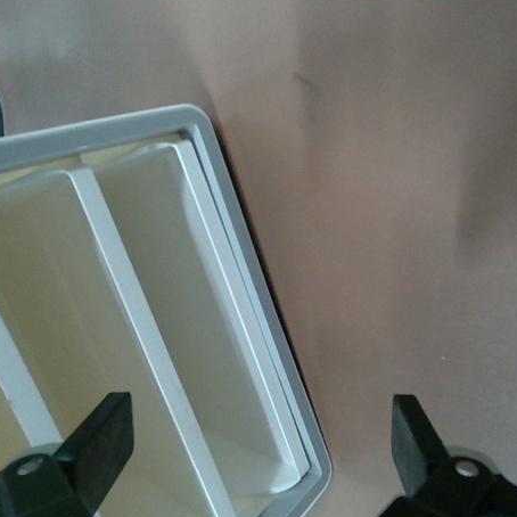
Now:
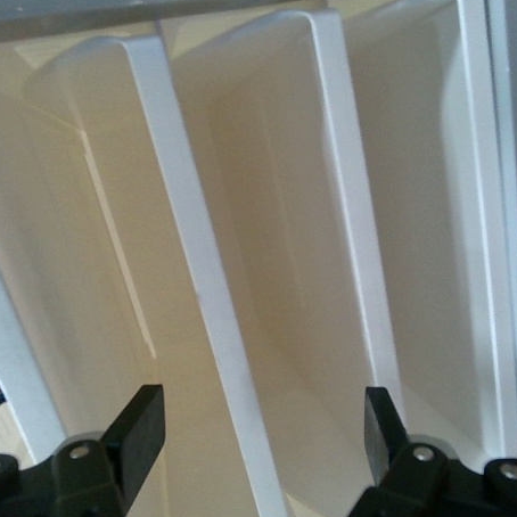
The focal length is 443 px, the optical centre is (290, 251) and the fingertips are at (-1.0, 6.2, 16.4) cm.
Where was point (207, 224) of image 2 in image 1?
[8, 340]
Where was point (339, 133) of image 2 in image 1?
[108, 251]
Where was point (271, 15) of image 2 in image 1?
[34, 174]
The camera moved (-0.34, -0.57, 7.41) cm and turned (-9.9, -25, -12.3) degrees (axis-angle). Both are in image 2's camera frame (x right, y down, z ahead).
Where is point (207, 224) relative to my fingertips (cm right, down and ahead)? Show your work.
In image 1: (8, 340)
Lens distortion: small, but the shift is too small to rely on once the turn is undone
Depth: about 15.6 cm
Right of the camera = (x - centre x) * depth / focal length = (207 - 290) * 15.6 / 443 = -2.9 cm
Down from the camera = (y - centre y) * depth / focal length = (224 - 251) * 15.6 / 443 = -1.0 cm
Offset = (right, down, depth) - fingertips = (-2.9, -1.0, 15.6) - (-1.0, 6.2, 16.4) = (-1.9, -7.2, -0.8) cm
Between the fingers? no
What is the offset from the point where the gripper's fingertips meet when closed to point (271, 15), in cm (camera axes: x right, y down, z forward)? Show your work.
In image 1: (34, 174)
Lens distortion: small
Without the rotation = (34, 174) rotated by (9.9, 25, 12.3) degrees = (271, 77)
Disparity in y = 77 - 15 = 62 px
Pixels from centre = 77 - 251 = -174 px
Depth = (focal length * move down - pixels from centre * move ahead) / disparity = (443 * (-0.57) - (-174) * 7.41) / 62 = (-252.51 - (-1289.34)) / 62 = 1036.83 / 62 = 16.7 cm
Right of the camera: about -0.7 cm
Down from the camera: about -9.0 cm
Offset = (right, down, depth) - fingertips = (-0.7, -9.0, 16.7) - (-1.0, 6.2, 16.4) = (0.3, -15.2, 0.3) cm
Between the fingers? no
